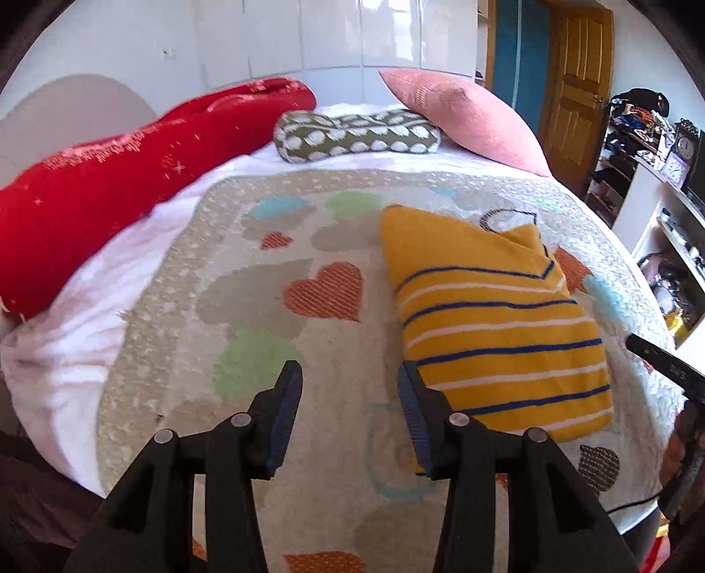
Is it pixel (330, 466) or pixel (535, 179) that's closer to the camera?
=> pixel (330, 466)
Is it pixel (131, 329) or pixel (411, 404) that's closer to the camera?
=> pixel (411, 404)
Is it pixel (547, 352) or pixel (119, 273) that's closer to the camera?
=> pixel (547, 352)
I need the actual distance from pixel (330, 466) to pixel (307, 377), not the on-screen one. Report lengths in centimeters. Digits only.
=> 8.5
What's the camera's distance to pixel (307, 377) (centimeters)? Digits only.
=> 23.7
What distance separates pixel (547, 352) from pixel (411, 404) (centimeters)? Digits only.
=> 15.0
